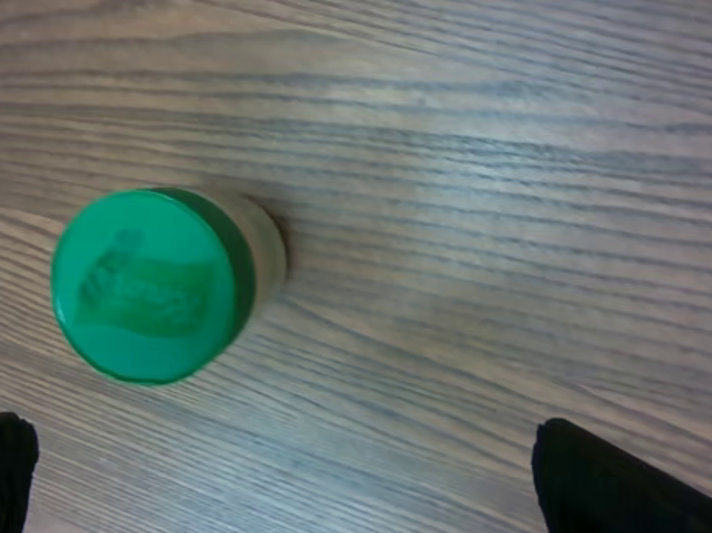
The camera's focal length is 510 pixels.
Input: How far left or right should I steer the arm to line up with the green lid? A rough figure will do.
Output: Probably 45 millimetres left.
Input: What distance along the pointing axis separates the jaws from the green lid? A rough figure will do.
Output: Looks like 72 millimetres.
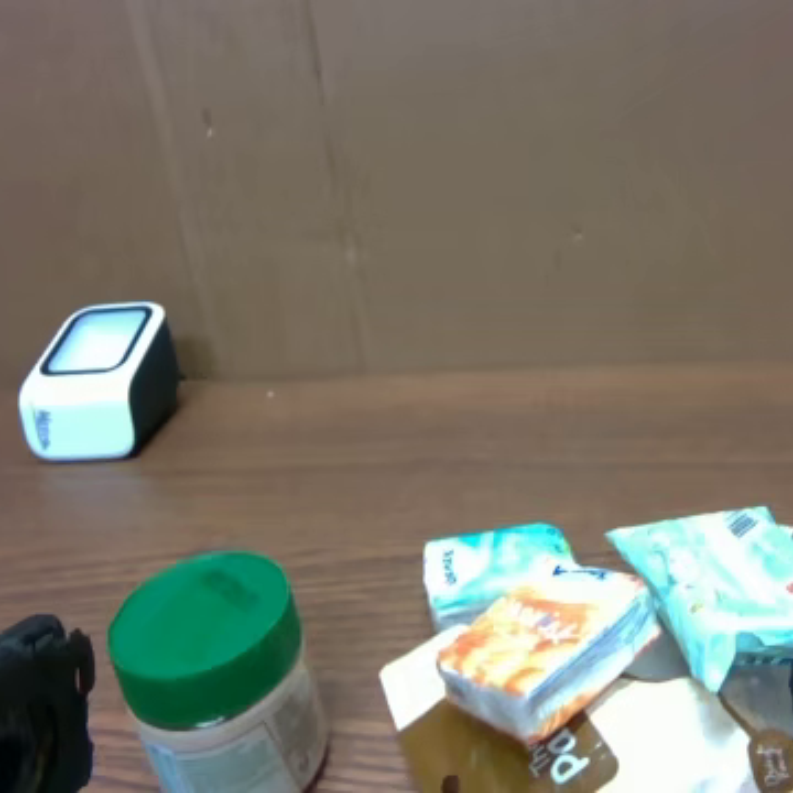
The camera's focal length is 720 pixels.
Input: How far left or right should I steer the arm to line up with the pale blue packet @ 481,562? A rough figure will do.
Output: Probably 13 millimetres right.
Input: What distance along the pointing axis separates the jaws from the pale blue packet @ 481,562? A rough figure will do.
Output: Looks like 215 millimetres.
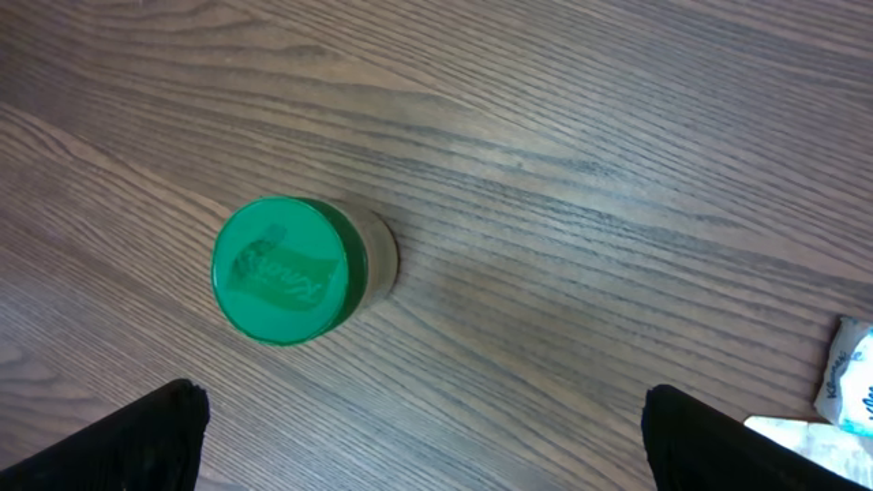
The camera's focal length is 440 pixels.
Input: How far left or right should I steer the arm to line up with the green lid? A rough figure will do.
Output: Probably 62 millimetres left.
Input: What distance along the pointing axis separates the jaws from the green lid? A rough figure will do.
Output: Looks like 97 millimetres.
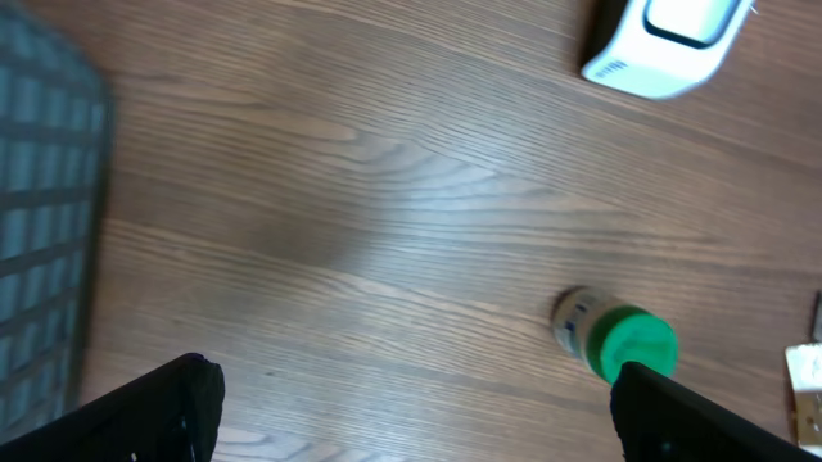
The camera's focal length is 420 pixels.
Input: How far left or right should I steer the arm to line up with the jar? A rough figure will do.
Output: Probably 151 millimetres right.
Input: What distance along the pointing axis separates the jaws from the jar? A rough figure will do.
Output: Looks like 182 millimetres.
